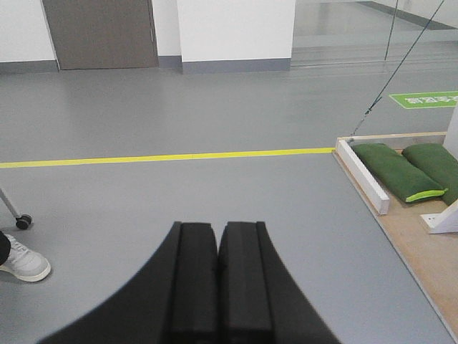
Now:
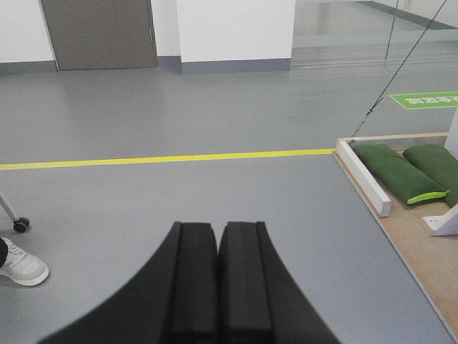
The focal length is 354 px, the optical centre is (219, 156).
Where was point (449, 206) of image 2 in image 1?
[447, 204]
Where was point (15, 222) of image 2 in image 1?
[17, 219]
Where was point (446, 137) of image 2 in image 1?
[444, 136]
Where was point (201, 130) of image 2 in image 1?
[201, 129]
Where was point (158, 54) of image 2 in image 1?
[159, 54]
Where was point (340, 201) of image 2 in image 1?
[339, 199]
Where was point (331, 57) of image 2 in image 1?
[331, 57]
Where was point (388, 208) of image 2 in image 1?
[386, 206]
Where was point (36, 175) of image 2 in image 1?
[38, 174]
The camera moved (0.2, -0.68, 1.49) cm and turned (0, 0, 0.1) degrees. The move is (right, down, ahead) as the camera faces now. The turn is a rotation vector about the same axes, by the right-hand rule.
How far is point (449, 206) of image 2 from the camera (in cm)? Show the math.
Same point in image 1: (447, 204)
Lens distortion: small
Without the rotation = (447, 204) rotated by (0, 0, -0.1) degrees = (447, 204)
Shift in x = 447 − 449 = -2 px, too small to triangulate
Estimated depth ≈ 144.5 cm
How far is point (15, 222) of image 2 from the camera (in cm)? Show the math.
Same point in image 1: (17, 219)
Lens distortion: small
Without the rotation = (17, 219) rotated by (0, 0, -0.1) degrees = (17, 219)
Shift in y = 219 − 222 = -3 px, too small to triangulate
Estimated depth ≈ 140.9 cm
